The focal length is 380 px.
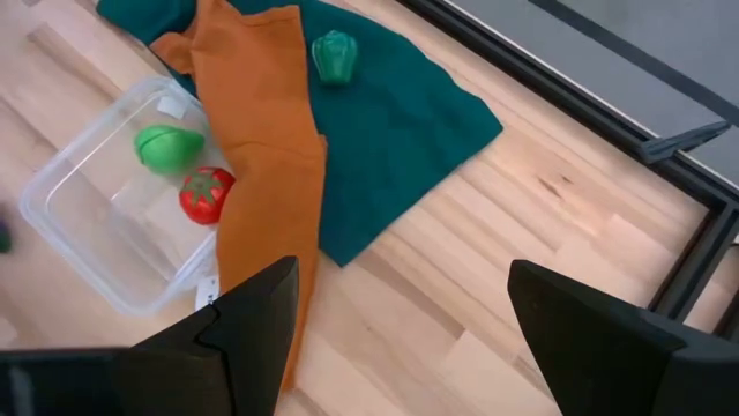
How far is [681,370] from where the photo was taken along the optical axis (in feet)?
0.188

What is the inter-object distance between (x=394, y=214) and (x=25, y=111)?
17.11 inches

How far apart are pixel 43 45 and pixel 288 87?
12.40 inches

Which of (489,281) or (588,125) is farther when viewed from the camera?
(588,125)

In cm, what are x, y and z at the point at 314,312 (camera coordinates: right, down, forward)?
(-4.8, 9.5, 35.2)

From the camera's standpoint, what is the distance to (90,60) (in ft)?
1.443

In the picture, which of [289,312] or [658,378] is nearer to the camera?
[658,378]

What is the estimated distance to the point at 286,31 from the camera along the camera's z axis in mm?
422

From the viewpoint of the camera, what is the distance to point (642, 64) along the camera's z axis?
1384 mm

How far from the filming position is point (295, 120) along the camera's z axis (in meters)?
0.359

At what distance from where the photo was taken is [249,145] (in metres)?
0.309

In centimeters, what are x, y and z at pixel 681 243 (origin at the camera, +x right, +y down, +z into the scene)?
(30.9, 3.1, 36.2)

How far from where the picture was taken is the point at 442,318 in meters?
0.348

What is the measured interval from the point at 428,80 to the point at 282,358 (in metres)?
0.377

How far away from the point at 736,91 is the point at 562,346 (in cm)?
186.5

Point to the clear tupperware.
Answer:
(110, 225)

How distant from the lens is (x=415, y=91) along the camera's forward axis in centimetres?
40.6

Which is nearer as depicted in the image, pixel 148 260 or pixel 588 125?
pixel 148 260
